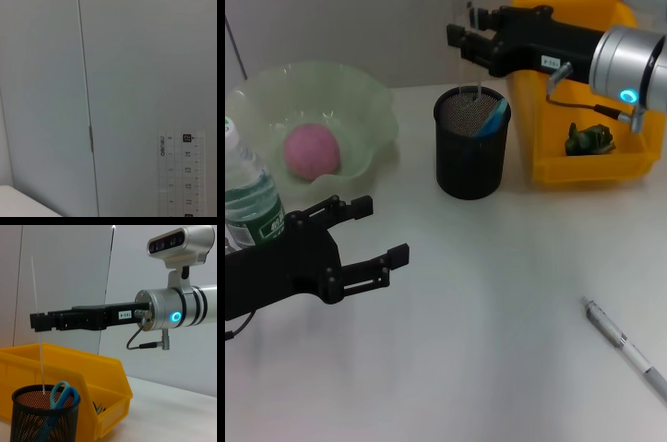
the spot at (32, 402) minus the holder at pixel (45, 415) depth	2.7 inches
the spot at (212, 267) minus the spot at (106, 391) depth	9.7 inches
the spot at (139, 432) minus the spot at (49, 433) depth	7.7 inches
